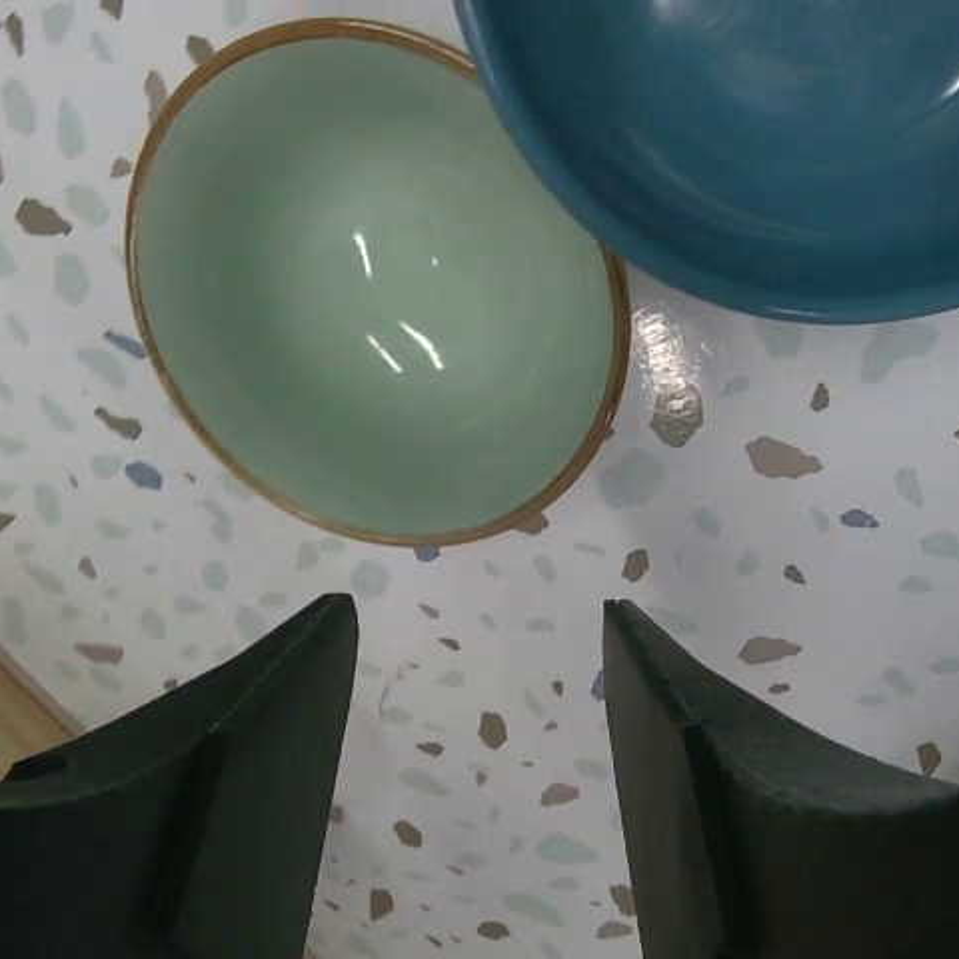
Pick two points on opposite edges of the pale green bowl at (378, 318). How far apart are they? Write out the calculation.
Actual span ≈ 11.9 cm
Edge pixels: (198, 68), (531, 512)
Span in the image = √((531 - 198)² + (512 - 68)²) = 555 px
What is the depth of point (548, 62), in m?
0.13
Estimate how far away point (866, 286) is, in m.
0.12
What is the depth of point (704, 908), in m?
0.07
